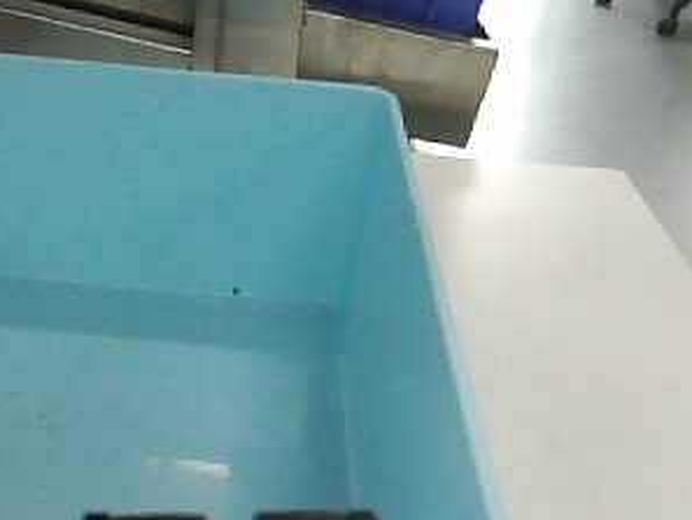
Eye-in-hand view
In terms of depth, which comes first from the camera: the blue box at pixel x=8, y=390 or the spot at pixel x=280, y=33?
blue box at pixel x=8, y=390
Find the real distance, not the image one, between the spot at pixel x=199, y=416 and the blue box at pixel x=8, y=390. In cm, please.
7.7
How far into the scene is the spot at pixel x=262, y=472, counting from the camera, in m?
0.424
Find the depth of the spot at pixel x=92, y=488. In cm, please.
40.1
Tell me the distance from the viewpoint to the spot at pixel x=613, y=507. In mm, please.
444
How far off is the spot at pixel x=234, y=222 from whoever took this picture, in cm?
51.0
